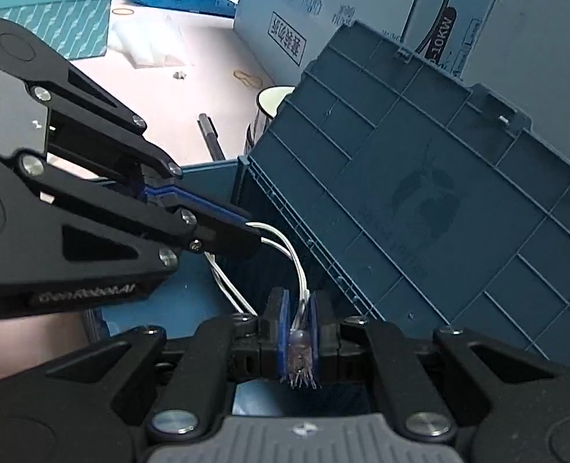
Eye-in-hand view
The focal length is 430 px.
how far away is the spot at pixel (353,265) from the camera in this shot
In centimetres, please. 19.3
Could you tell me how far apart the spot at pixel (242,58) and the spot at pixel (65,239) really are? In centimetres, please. 58.0
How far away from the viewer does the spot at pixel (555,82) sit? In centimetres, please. 21.7
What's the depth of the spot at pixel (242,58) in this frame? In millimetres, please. 620
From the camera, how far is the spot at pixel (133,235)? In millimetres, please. 122
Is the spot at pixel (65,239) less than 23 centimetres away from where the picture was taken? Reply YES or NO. YES
